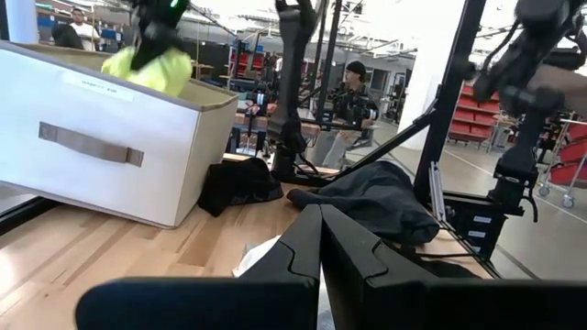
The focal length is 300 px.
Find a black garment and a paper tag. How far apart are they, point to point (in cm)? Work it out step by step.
Black garment: pixel (241, 183), depth ≈ 61.5 cm
Paper tag: pixel (84, 82), depth ≈ 40.2 cm
Gap across the image ≈ 23.2 cm
Depth gap = 61.5 − 40.2 = 21.3 cm
Distance = √(gap across the image² + depth gap²) = √(23.2² + 21.3²) = 31.5 cm
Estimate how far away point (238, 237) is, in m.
0.489
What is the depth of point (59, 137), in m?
0.428
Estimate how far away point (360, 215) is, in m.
0.561
